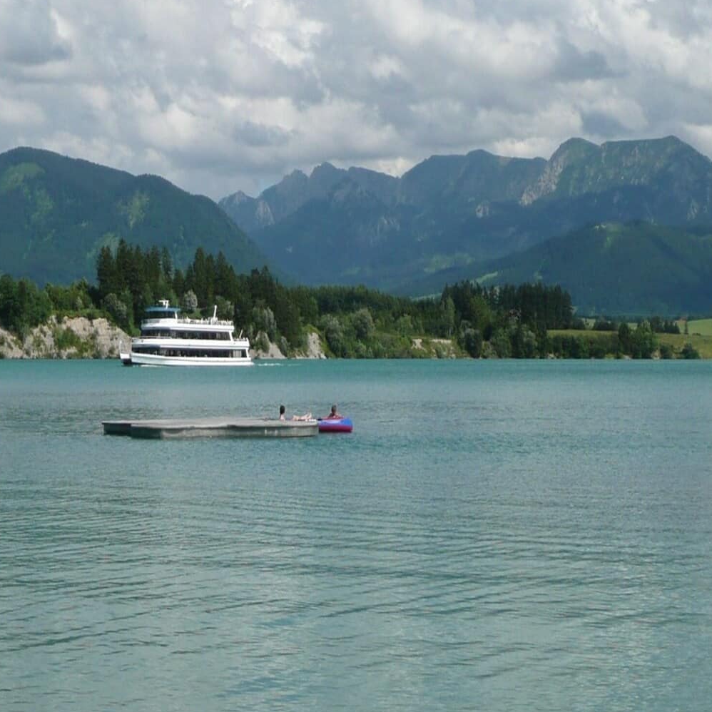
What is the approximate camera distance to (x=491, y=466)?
7463 centimetres

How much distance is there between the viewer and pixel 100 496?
59.8m

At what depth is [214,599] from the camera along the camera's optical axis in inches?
1375

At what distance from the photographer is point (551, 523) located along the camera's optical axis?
5181 centimetres

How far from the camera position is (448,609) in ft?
110

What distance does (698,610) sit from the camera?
34663 mm

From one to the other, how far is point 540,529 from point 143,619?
69.9ft

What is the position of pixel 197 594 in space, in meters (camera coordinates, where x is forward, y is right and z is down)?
(35.71, -4.11, 6.20)

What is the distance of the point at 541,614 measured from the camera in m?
33.3

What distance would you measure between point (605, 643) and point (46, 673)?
39.2ft

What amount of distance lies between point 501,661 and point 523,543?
18642 millimetres

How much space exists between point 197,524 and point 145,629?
1985cm

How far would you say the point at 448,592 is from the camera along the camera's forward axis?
36186mm

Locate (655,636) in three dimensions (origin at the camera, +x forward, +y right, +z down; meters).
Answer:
(31.07, 6.60, 6.22)

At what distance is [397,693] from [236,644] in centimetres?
519

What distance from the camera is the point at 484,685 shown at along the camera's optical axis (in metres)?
25.8

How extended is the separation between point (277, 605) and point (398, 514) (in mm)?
20248

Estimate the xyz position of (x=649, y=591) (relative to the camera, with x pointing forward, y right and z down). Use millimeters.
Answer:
(37192, 7758, 6259)
